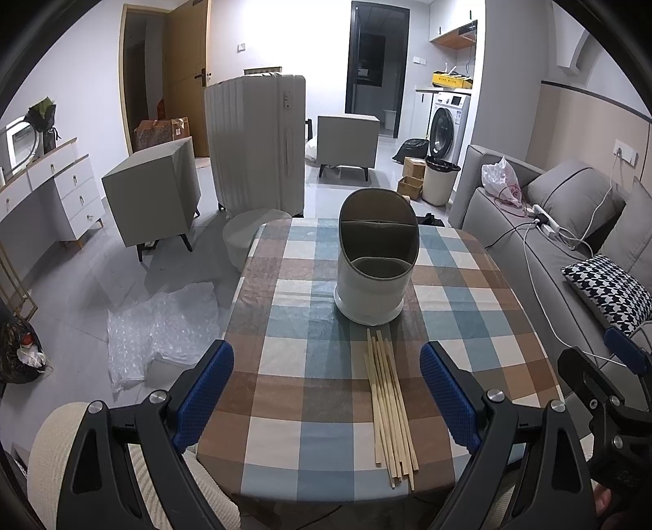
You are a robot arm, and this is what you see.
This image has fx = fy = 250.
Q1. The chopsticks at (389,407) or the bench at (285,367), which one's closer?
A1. Looks like the chopsticks.

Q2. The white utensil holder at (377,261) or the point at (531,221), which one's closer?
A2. Looks like the white utensil holder at (377,261).

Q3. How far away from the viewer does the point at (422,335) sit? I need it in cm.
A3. That's 37.1 centimetres.

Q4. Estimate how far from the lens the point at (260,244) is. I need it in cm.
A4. Around 53.0 centimetres.

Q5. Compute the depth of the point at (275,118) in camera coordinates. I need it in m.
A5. About 0.798 metres from the camera.

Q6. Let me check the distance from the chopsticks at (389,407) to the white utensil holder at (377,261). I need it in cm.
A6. Roughly 19.2 centimetres.

